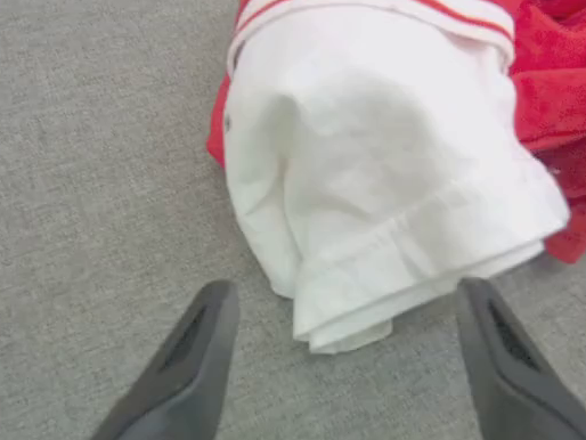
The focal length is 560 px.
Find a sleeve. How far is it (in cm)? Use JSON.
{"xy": [374, 140], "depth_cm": 12.2}
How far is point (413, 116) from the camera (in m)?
0.118
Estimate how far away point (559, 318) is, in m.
0.170
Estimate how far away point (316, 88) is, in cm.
12.0
